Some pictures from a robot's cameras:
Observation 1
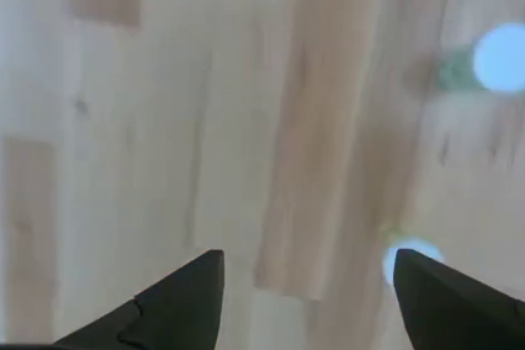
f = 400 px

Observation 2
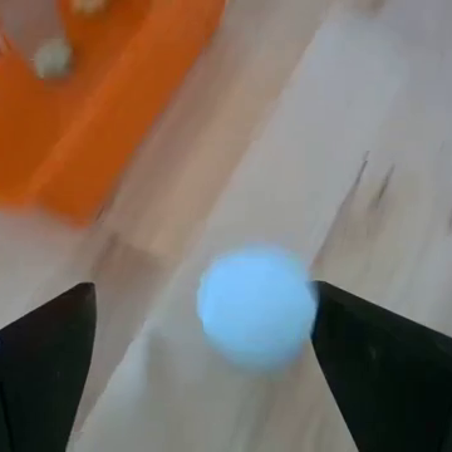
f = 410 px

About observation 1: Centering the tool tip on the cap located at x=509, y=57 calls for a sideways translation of 8 centimeters right.
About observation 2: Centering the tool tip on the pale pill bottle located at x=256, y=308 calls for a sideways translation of 1 centimeter right.
